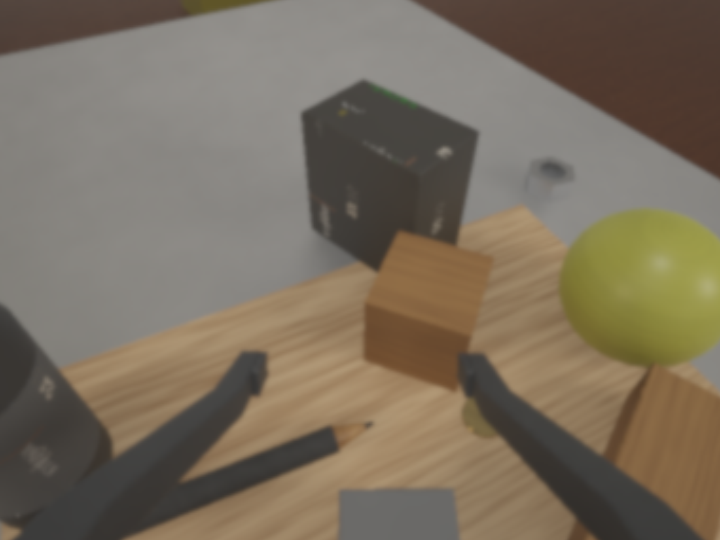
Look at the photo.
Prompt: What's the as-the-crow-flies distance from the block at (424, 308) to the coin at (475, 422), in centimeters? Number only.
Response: 5.3

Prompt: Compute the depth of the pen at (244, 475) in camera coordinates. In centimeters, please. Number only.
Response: 18.5

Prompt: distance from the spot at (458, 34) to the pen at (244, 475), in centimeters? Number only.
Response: 42.0

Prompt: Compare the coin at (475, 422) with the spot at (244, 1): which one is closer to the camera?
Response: coin at (475, 422)

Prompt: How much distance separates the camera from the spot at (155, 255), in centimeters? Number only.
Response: 27.2

